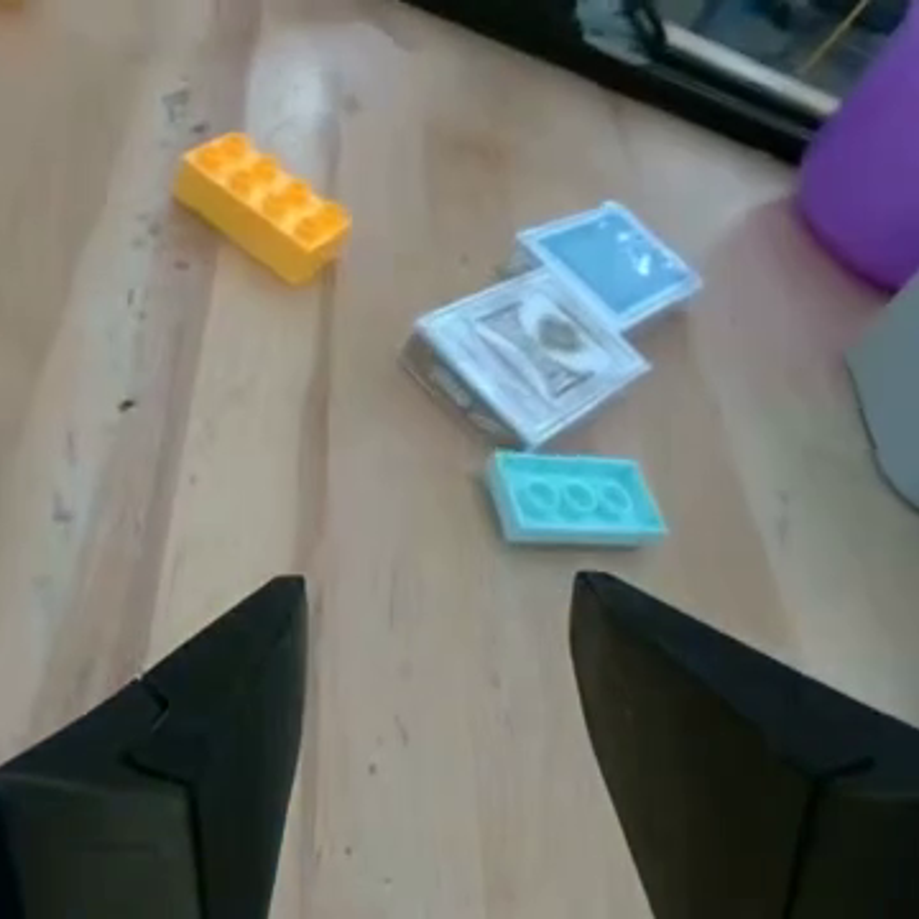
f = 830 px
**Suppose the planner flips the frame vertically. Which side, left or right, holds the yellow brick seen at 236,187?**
left

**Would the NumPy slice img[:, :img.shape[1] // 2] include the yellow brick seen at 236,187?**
yes

